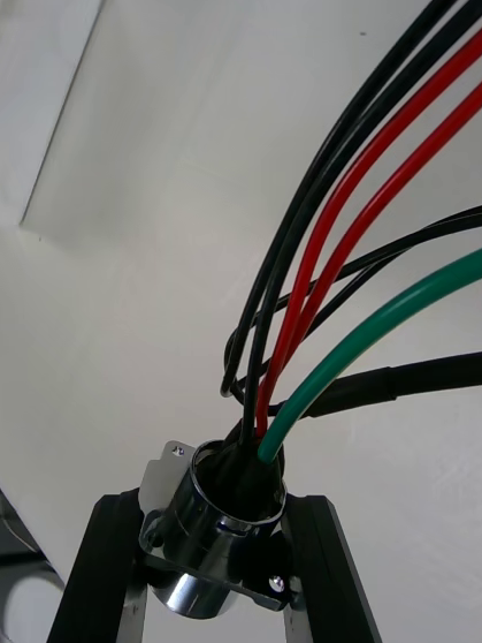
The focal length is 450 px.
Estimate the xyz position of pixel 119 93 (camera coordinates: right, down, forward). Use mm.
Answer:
(-99, -184, 354)

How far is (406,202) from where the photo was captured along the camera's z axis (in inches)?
10.05

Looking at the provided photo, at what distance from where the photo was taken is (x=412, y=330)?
0.841 ft

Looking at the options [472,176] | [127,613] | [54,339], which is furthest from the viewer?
[54,339]

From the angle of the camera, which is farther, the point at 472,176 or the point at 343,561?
the point at 472,176

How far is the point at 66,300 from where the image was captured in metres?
0.395

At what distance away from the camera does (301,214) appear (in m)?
0.081

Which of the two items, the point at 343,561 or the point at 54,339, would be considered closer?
the point at 343,561

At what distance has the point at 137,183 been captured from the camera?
34.9 centimetres

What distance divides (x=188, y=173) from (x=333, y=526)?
28.4cm

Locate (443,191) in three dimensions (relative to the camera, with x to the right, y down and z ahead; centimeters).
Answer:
(11.0, -7.1, 24.5)

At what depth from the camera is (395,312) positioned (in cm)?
7.4

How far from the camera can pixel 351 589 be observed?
0.078 meters

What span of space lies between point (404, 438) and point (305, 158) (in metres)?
0.178

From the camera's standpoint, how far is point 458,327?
0.245m

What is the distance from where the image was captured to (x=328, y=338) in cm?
28.2

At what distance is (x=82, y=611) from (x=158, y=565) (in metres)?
0.024

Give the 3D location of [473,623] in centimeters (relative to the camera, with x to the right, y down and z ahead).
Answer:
(12.3, 16.1, 24.7)

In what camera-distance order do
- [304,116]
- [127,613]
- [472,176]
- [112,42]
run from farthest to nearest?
[112,42] > [304,116] > [472,176] > [127,613]

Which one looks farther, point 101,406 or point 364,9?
point 101,406

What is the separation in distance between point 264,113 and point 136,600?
0.285 meters

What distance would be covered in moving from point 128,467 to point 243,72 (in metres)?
0.310

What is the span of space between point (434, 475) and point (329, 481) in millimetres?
61
